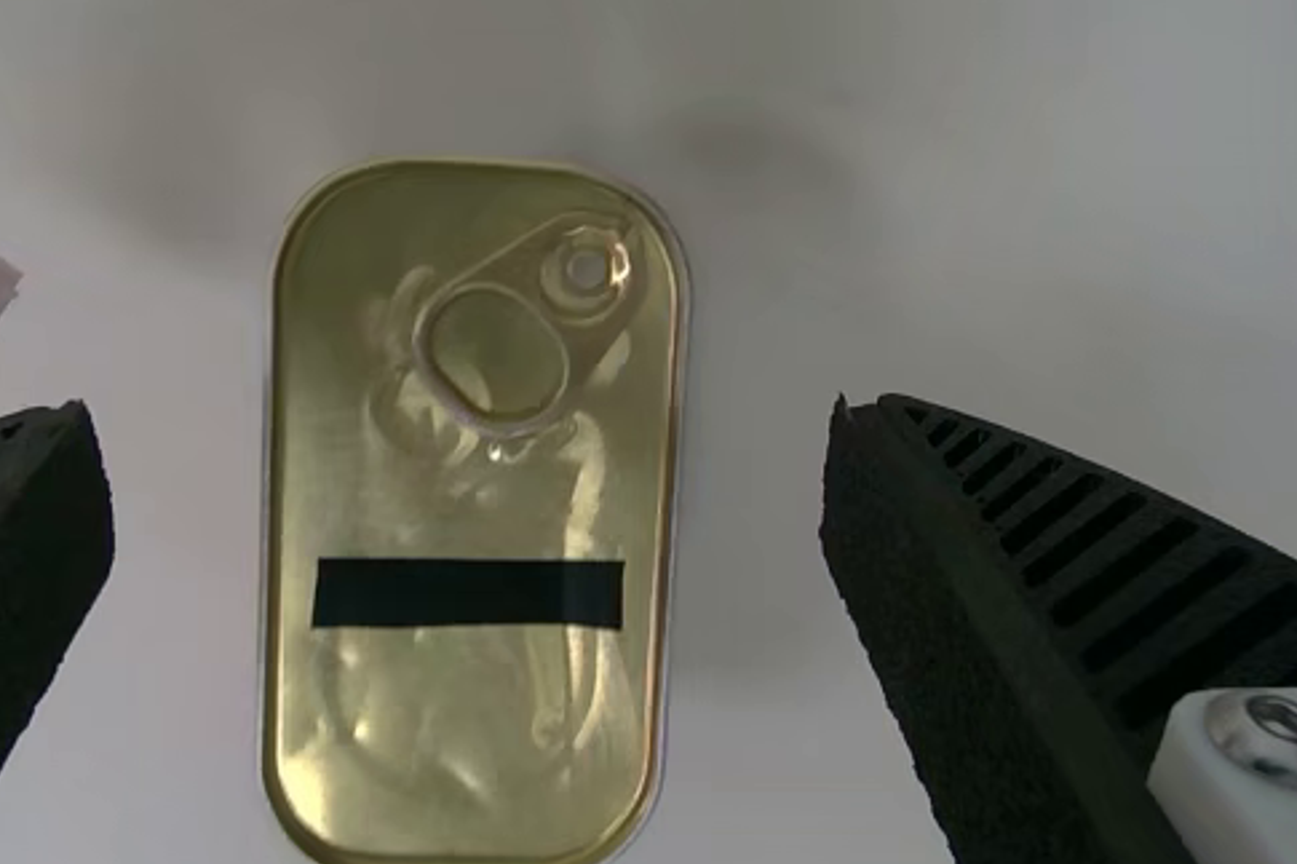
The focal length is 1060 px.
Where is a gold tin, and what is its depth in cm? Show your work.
Position in the image: (477, 316)
Edges: (268, 515), (669, 528)
Size in the image = √((669 − 268)² + (528 − 515)²) = 401 px
Actual size ≈ 7.2 cm
Distance = focal length × actual size ÷ size in the image = 1060 × 7.2 ÷ 401 = 19.0 cm
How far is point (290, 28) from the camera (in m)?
0.18
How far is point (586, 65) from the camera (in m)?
0.19
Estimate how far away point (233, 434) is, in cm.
18.9
